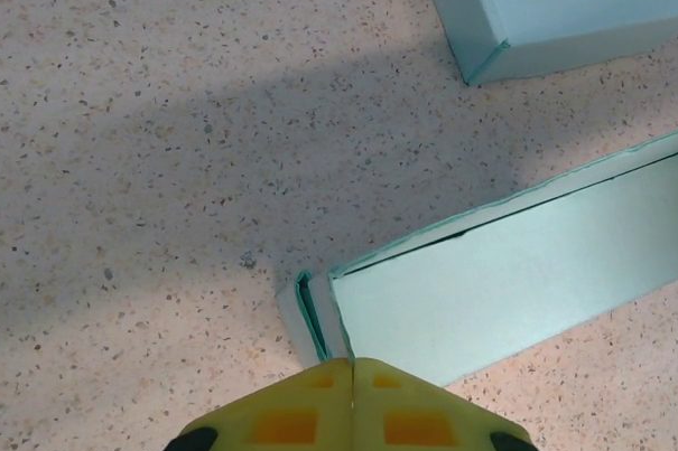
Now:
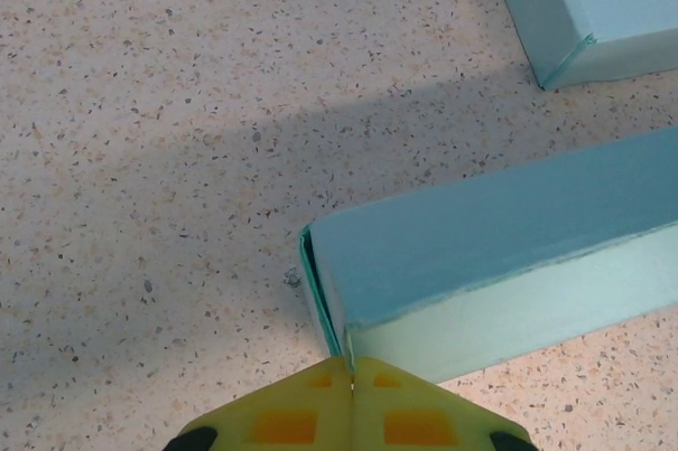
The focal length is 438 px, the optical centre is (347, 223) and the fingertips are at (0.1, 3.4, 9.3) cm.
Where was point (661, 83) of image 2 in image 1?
[565, 81]
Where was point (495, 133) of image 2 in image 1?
[427, 124]
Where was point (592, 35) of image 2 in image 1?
[507, 40]
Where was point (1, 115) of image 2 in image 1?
out of view
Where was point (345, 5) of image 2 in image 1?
[288, 2]
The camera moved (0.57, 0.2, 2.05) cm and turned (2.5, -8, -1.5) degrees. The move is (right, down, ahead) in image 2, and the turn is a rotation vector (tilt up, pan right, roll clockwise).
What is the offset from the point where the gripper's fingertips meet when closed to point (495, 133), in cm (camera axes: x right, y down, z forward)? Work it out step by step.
Match in image 1: (427, 124)
Lens distortion: small
With the camera's turn undone = (427, 124) rotated by (-2.5, 8, 1.5) degrees = (494, 144)
Disparity in y = 144 − 133 = 11 px
Pixels from centre = 144 − 223 = -79 px
Depth = (focal length × move down − pixels from centre × move ahead) ÷ disparity = (438 × 0.2 − (-79) × 2.05) ÷ 11 = (87.6 − (-161.95)) ÷ 11 = 249.55 ÷ 11 = 22.7 cm
Right of the camera = (x − centre x) × depth ÷ focal length = (495 − 347) × 22.7 ÷ 438 = 7.7 cm
Down from the camera = (y − centre y) × depth ÷ focal length = (133 − 223) × 22.7 ÷ 438 = -4.7 cm
From the fingertips = (right, down, depth) − fingertips = (7.7, -4.7, 22.7) − (0.1, 3.4, 9.3) = (7.6, -8.1, 13.4) cm
If I closed now, would that point be between the fingertips? no
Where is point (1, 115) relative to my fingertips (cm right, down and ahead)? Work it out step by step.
Match in image 1: out of view, so can't triangulate
Estimated depth ≈ 20.6 cm
Right of the camera ≈ -16.5 cm
Down from the camera ≈ -5.1 cm
From the fingertips = (right, down, depth) − fingertips = (-16.5, -5.1, 20.6) − (0.1, 3.4, 9.3) = (-16.6, -8.5, 11.3) cm
If I closed now, would that point be between the fingertips? no
